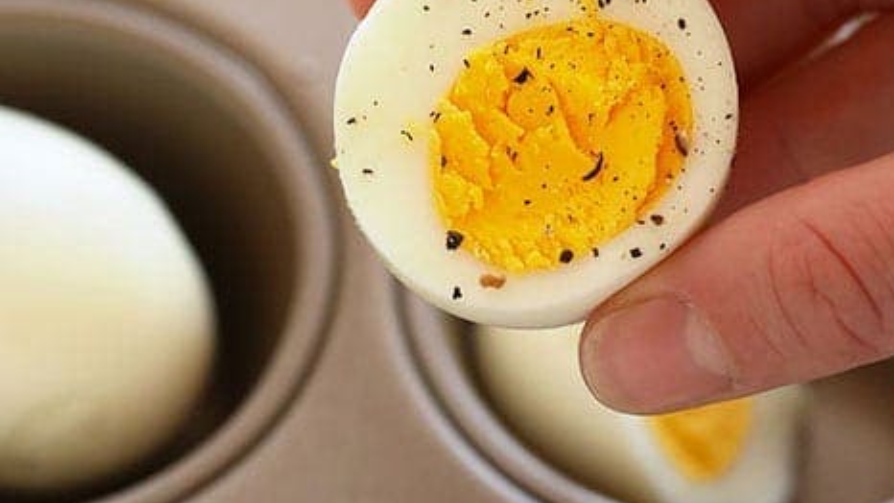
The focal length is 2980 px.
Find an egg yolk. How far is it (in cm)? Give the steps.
Position in the image: (557, 141)
Edges: (446, 240), (666, 48)
Span in the image = √((666 - 446)² + (240 - 48)²) = 292 px
Real span ≈ 2.9 cm
Distance from the camera = focal length · real span / span in the image = 2980 · 2.9 / 292 = 29.6 cm
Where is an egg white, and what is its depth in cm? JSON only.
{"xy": [472, 22], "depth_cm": 29.5}
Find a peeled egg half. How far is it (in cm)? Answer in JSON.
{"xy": [536, 119], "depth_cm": 29.2}
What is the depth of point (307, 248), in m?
0.337
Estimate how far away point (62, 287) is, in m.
0.326
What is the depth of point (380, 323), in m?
0.331
